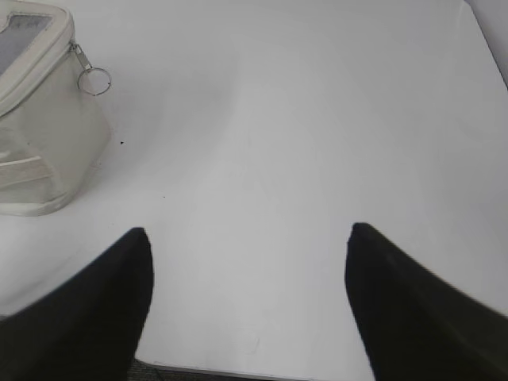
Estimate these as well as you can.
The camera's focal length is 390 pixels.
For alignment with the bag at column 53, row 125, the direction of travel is left.
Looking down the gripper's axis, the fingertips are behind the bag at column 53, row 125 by 22 centimetres.
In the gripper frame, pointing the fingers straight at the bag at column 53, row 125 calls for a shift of 16 centimetres to the left and 2 centimetres down.
